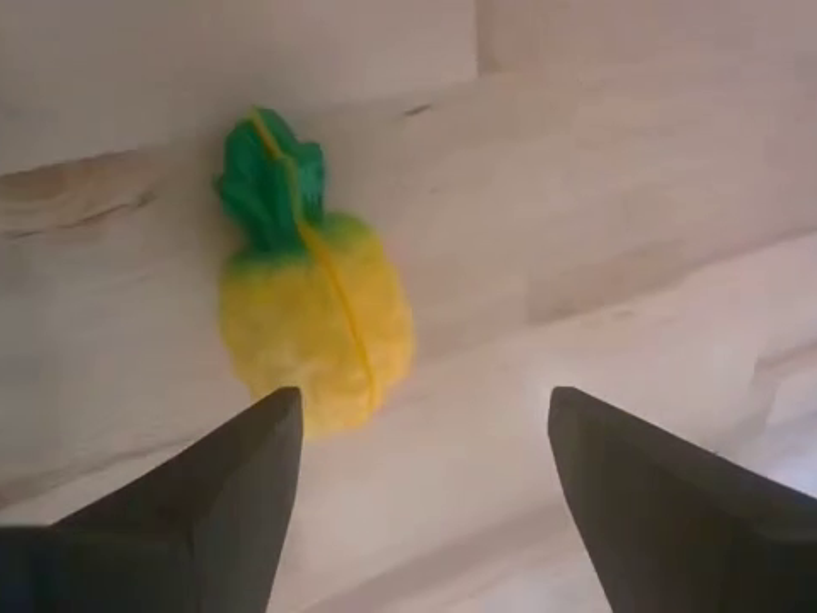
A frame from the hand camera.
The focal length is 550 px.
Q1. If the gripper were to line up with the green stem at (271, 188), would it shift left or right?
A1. left

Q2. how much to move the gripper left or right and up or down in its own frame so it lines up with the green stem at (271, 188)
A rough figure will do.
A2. 4 centimeters left / 4 centimeters up

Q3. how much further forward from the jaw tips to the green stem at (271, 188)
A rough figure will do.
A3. 3 centimeters

